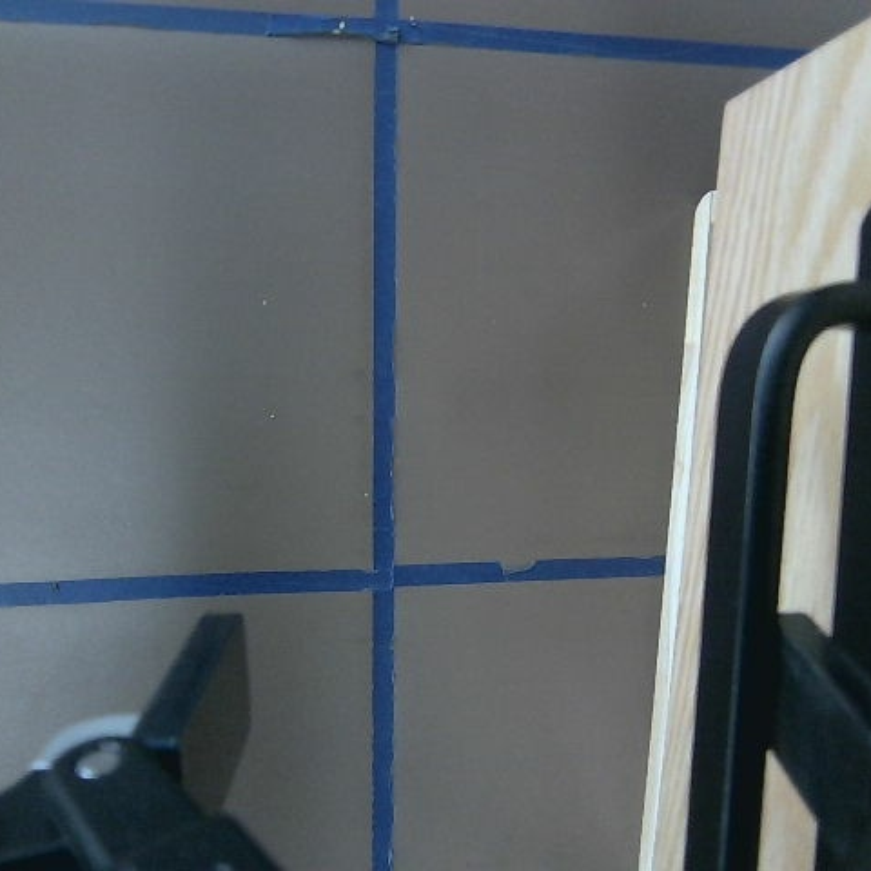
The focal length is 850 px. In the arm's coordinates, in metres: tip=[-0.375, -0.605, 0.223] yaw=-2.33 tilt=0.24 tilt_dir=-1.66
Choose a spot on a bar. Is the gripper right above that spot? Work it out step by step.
Bar: pixel (750, 547)
Spot straight below the gripper: (382, 492)
Offset right in the image ≈ 0.033 m
Offset up in the image ≈ 0.022 m (measured in the arm's xy plane; from this camera angle, the point appears below the landing spot)
Image right, in the arm's axes = (cos(yaw), sin(yaw)) = (cos(-2.33), sin(-2.33)) = (-0.688, -0.725)
Image up, in the arm's axes = (-sin(yaw), cos(yaw)) = (0.725, -0.688)
Move = offset right × image right + offset up × image up = 0.033 × (-0.688, -0.725) + 0.022 × (0.725, -0.688) = (-0.007, -0.039) m
Target = tip + move = (-0.375, -0.605) + (-0.007, -0.039) = (-0.382, -0.644) m
Distance to move = √((-0.007)² + (-0.039)²) = 0.040 m
Lined up (within 0.02 m)? 0.040 ≥ 0.02, so no
